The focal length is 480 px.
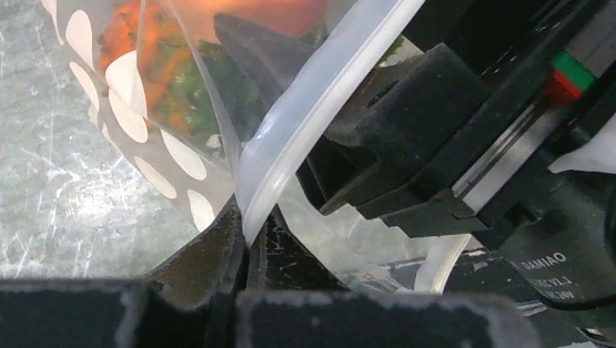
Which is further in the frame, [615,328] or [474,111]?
[615,328]

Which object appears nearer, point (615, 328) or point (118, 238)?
point (615, 328)

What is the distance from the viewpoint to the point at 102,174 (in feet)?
1.170

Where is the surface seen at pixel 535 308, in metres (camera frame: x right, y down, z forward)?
(0.205, 0.121, 0.455)

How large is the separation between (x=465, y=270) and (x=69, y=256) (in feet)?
1.096

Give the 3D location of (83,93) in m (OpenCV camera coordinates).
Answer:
(-0.163, -0.058, 0.334)

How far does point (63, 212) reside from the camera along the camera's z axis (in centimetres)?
36.2

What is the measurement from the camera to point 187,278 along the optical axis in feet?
0.264

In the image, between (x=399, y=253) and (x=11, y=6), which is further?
(x=399, y=253)

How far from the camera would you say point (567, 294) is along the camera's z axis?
0.138 meters

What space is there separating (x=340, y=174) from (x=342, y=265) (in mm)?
265

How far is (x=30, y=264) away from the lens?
1.223 ft

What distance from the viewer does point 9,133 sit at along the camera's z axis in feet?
1.101

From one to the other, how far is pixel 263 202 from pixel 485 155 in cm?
5.1

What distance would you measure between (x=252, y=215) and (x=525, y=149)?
62 mm

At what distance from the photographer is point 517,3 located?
130mm

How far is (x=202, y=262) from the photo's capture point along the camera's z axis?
89mm
